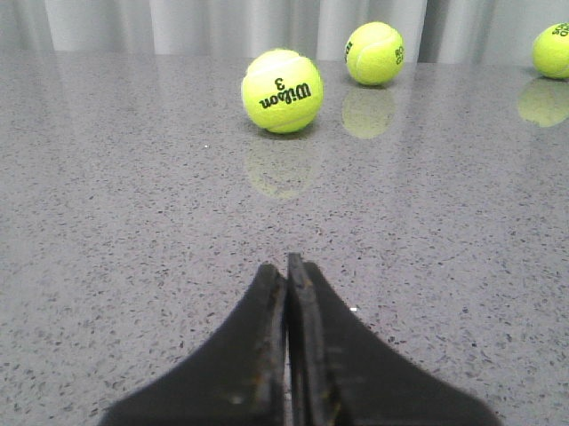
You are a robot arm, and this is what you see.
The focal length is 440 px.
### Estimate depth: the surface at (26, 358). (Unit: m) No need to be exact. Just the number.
0.17

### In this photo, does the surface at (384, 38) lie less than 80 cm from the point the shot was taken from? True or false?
True.

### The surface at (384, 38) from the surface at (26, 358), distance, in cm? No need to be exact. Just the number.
41

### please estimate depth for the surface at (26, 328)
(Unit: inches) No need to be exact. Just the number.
7

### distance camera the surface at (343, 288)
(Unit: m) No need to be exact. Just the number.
0.21

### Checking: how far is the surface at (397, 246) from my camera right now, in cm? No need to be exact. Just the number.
24

